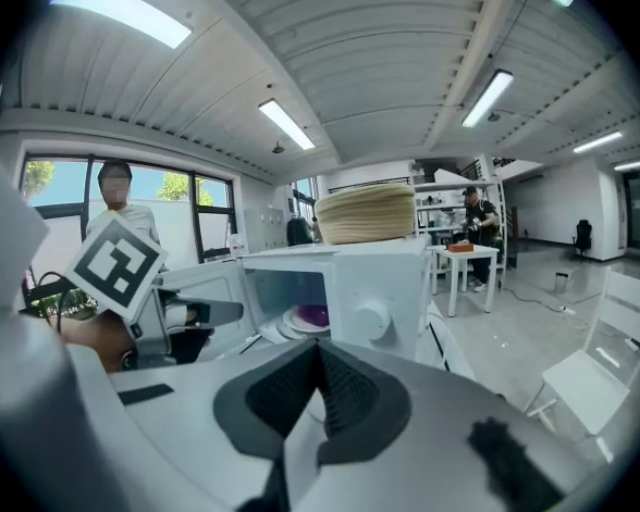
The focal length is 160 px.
Which has the lower depth value, point [367, 139] or point [193, 172]?
point [193, 172]

What's the depth of point [226, 228] in this frame?
Close to 3.04 meters.

What is the depth value of point [402, 262]?
Maybe 0.14 meters.

Quick one: point [253, 172] or point [287, 208], which is farther out from the camera?
I'd go with point [287, 208].

